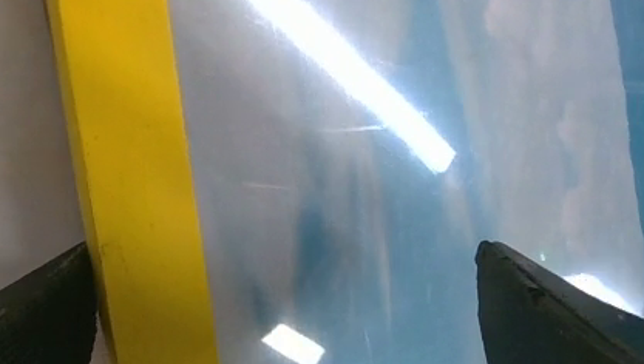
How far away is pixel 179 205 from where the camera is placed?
13.4cm

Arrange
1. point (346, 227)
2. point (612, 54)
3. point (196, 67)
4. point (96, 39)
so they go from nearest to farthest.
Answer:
point (96, 39) → point (196, 67) → point (346, 227) → point (612, 54)

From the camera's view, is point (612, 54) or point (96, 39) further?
point (612, 54)

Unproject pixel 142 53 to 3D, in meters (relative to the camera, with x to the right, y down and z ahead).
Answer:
(-0.035, -0.025, 0.127)

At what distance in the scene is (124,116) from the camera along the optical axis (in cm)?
12.7

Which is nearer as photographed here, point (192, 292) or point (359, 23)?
point (192, 292)

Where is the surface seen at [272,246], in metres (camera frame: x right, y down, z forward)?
(-0.013, 0.016, 0.167)

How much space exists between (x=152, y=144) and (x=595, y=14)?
0.143 metres

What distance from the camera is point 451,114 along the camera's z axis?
185 mm

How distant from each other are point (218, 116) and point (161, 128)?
2.8 cm

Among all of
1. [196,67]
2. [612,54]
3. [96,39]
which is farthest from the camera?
[612,54]

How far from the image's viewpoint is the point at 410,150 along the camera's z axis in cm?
18.1

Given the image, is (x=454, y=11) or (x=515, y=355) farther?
(x=454, y=11)

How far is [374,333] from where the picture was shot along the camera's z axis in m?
0.182

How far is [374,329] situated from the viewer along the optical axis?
182 millimetres

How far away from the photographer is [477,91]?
0.616ft

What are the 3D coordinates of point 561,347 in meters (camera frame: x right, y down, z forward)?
(0.037, 0.026, 0.105)

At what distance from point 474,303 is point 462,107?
0.186ft

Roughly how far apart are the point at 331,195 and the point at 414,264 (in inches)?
1.29

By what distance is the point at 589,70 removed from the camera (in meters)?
0.204

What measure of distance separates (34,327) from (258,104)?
0.076 metres

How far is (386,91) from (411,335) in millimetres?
68

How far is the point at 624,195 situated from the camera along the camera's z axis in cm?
21.6
